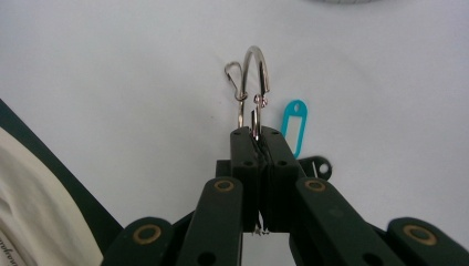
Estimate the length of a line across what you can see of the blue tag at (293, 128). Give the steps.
Physical size ≈ 1.6 cm
Opposite edges: (283, 126), (303, 130)
Apparent size = √((303 - 283)² + (130 - 126)²) = 20 px
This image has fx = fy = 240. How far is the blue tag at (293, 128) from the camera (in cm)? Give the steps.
Depth = focal length · physical size / apparent size = 240 · 1.6 / 20 = 19.2 cm
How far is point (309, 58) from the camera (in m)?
0.181
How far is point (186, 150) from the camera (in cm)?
20.9
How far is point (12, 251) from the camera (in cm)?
28.9
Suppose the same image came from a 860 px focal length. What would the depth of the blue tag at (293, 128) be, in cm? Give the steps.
Depth = focal length · physical size / apparent size = 860 · 1.6 / 20 = 68.8 cm
